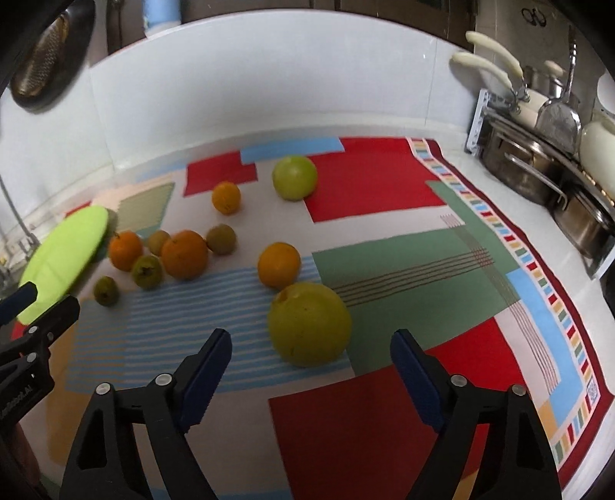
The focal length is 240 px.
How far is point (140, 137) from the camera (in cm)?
26.5
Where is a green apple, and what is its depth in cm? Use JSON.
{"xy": [295, 177], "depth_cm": 22.9}
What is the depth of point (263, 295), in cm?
17.5
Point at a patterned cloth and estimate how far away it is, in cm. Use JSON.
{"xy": [404, 277], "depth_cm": 18.6}
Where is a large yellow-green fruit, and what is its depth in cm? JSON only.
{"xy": [309, 323], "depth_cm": 11.4}
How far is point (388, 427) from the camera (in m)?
0.11
